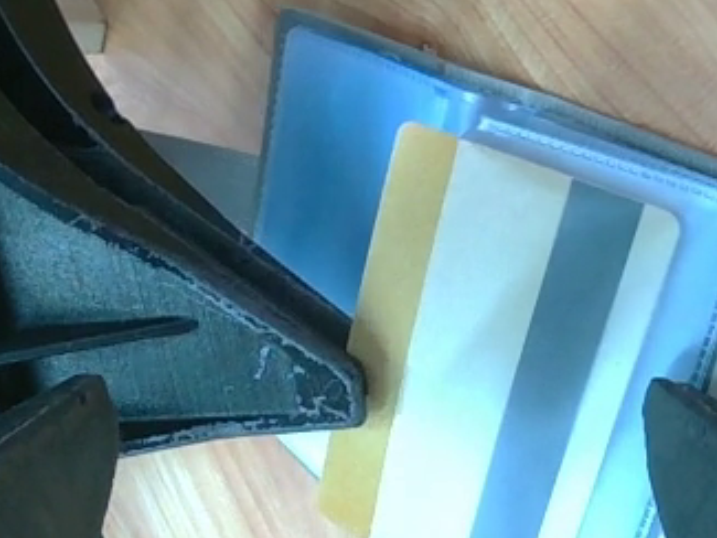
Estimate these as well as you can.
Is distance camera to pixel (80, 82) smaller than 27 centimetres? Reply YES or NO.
YES
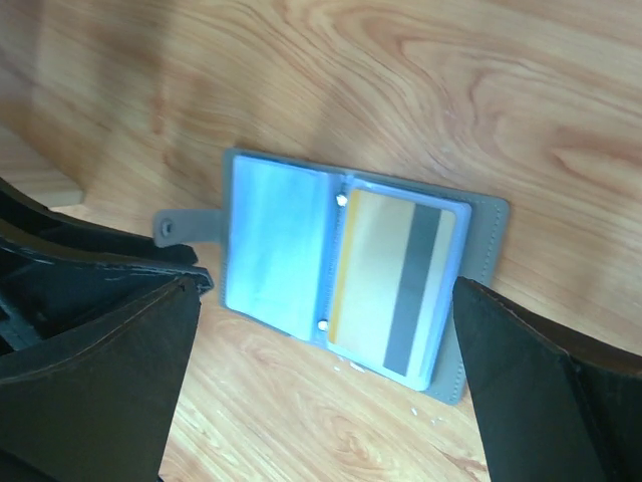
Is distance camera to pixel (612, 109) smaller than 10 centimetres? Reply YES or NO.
NO
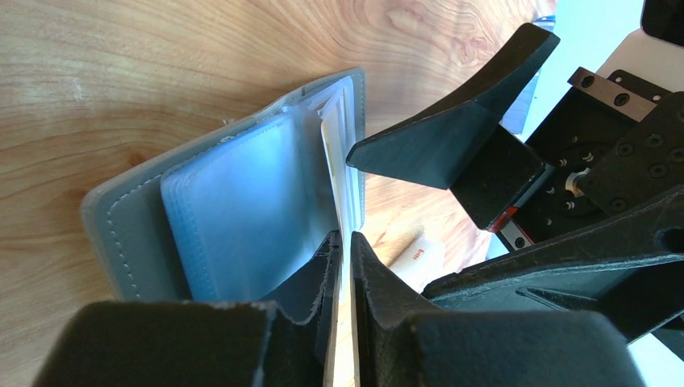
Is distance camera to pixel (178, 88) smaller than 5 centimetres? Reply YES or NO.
NO
